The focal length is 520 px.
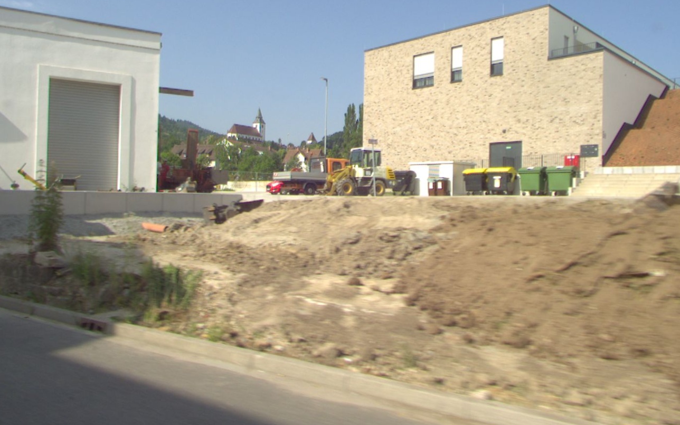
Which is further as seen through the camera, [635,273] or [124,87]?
[124,87]

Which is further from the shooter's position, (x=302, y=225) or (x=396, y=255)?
(x=302, y=225)

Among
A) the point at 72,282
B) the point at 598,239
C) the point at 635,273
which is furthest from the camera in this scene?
the point at 72,282

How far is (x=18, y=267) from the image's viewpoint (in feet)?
23.6

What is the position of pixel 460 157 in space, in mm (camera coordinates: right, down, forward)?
(8217, -3644, 35635)

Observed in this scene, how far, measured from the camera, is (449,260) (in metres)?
6.93

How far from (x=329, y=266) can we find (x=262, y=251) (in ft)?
3.79

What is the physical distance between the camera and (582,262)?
5.55m

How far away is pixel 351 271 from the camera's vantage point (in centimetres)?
766

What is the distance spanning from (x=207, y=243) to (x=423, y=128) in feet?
101

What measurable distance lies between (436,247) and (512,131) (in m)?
27.5

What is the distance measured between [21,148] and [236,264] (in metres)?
13.4

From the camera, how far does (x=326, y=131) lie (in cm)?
3727

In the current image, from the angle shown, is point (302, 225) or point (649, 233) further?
point (302, 225)

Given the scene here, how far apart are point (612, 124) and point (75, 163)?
92.0 ft

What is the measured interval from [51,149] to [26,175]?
1.57 meters

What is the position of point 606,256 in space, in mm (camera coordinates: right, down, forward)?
(2718, 428, 5408)

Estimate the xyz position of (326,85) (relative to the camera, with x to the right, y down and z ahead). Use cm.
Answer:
(-97, -883, 3707)

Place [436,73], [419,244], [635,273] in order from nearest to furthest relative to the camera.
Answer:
[635,273], [419,244], [436,73]

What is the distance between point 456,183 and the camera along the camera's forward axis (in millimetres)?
29955

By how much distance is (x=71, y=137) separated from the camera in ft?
60.0

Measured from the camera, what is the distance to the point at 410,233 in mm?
8037

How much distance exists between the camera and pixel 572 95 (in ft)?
99.2
